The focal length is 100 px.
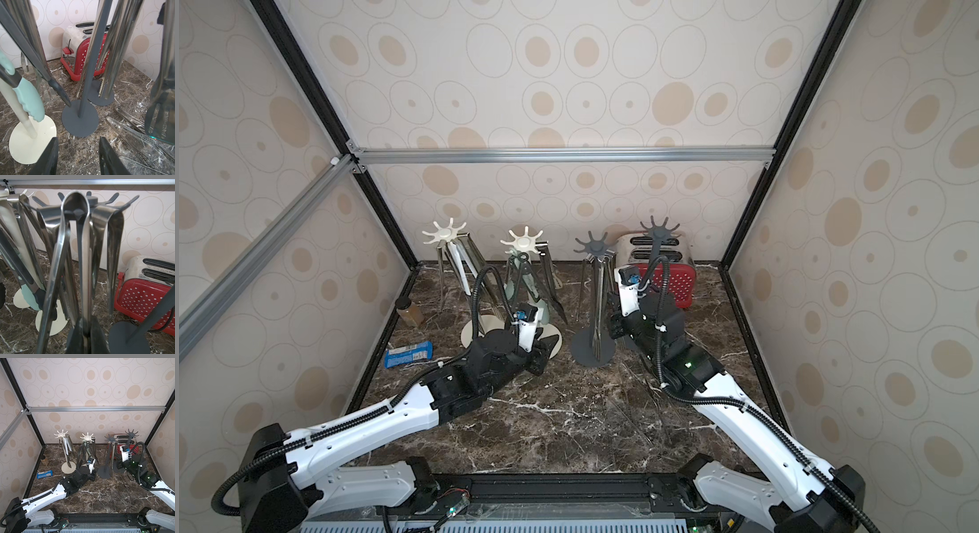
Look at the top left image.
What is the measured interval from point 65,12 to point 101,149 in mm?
579

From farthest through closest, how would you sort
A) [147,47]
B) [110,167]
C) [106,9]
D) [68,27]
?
[147,47], [68,27], [106,9], [110,167]

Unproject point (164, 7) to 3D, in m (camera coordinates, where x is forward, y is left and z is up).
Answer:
(0.110, -0.079, 0.078)

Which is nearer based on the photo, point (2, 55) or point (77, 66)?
point (2, 55)

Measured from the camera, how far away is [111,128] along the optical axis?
0.365 metres

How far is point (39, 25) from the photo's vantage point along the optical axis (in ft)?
1.466

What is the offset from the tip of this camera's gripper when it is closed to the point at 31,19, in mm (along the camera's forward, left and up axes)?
(3, 50, 117)

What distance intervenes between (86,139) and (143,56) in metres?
0.598

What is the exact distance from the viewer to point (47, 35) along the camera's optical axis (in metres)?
0.499

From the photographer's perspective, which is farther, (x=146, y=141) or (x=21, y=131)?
(x=146, y=141)

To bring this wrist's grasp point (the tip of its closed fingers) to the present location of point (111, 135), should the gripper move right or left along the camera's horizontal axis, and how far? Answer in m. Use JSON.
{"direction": "right", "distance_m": 0.091}

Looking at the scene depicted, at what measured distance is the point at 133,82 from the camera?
0.547 m

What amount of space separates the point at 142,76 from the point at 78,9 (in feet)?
1.612

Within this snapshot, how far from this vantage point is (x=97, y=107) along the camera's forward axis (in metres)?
0.409

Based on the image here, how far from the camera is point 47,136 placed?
302 millimetres

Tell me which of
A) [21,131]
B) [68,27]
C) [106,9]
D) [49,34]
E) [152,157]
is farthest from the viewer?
[49,34]

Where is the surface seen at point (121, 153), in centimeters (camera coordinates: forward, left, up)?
(31.9, -10.4, -19.5)

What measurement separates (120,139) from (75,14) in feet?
1.923

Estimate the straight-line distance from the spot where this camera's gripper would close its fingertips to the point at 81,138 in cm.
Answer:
25.2

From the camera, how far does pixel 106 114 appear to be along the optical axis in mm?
395

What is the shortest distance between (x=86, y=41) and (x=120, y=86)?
10.64 inches

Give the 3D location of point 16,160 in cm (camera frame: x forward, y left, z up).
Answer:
(25.0, 19.4, -18.6)

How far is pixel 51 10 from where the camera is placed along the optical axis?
0.442 m

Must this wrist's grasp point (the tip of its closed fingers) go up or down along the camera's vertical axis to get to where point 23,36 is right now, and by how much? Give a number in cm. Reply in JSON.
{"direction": "up", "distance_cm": 9.1}

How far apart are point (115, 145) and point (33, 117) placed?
29.1 centimetres

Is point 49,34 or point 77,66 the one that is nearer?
point 77,66

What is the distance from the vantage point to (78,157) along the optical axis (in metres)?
0.289
